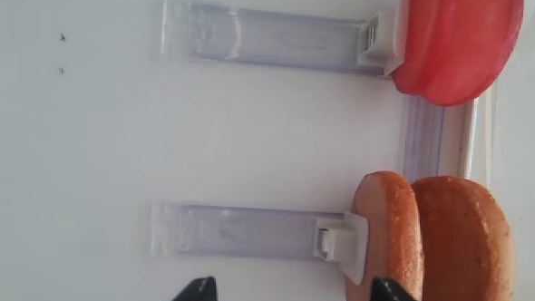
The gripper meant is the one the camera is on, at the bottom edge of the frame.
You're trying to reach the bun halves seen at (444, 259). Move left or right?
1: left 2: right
2: right
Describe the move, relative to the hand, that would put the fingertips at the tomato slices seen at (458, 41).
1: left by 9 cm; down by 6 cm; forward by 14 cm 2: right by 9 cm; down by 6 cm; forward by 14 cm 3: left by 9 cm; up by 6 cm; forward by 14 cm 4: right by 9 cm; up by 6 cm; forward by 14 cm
4: right by 9 cm; up by 6 cm; forward by 14 cm
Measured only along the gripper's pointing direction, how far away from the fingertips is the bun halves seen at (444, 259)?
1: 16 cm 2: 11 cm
2: 11 cm
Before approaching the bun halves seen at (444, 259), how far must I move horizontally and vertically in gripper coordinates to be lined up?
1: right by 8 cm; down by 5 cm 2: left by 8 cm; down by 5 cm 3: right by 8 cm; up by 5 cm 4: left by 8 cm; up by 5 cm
1: right by 8 cm; down by 5 cm
